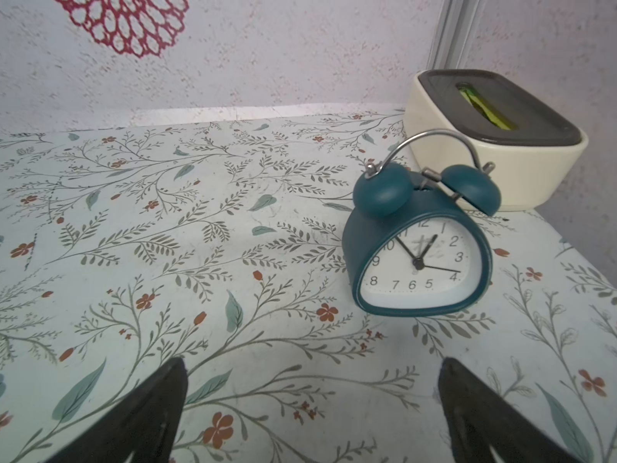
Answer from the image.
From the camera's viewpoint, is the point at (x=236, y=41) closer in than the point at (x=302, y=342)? No.
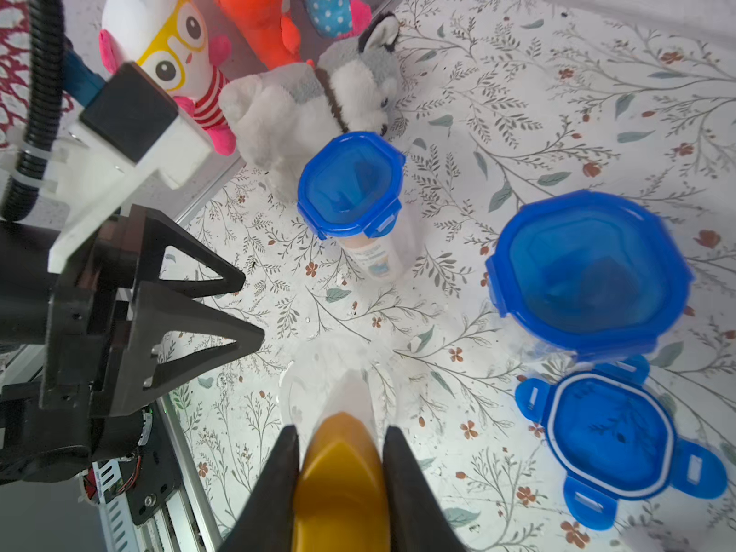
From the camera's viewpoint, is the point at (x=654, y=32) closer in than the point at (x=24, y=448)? No.
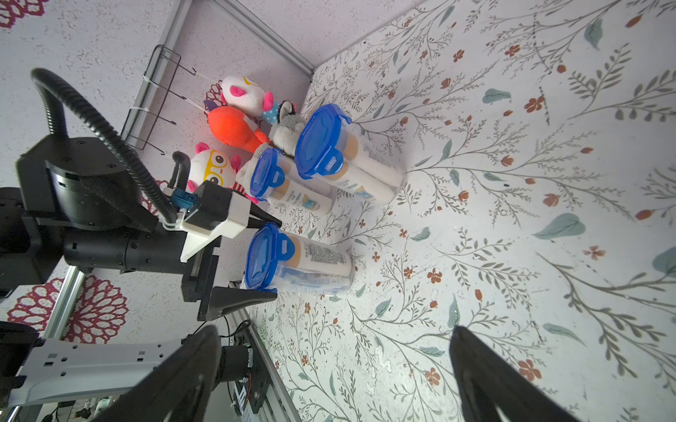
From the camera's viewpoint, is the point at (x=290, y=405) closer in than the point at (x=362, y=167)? No.
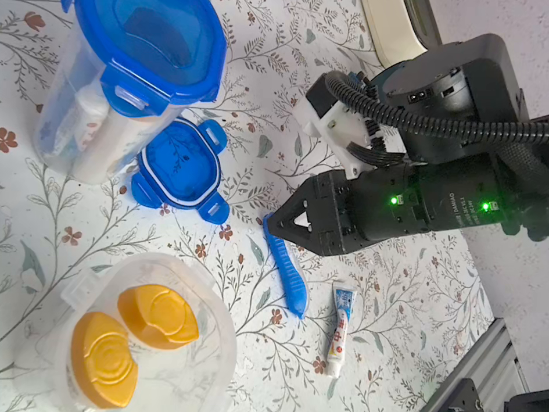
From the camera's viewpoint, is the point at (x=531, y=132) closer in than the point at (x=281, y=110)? Yes.
